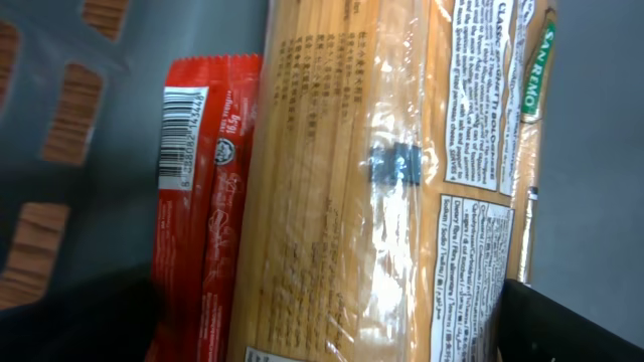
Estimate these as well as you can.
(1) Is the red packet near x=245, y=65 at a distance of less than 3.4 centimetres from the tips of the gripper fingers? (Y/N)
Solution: N
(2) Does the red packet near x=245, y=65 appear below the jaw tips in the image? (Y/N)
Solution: N
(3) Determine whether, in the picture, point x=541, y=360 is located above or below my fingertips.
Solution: below
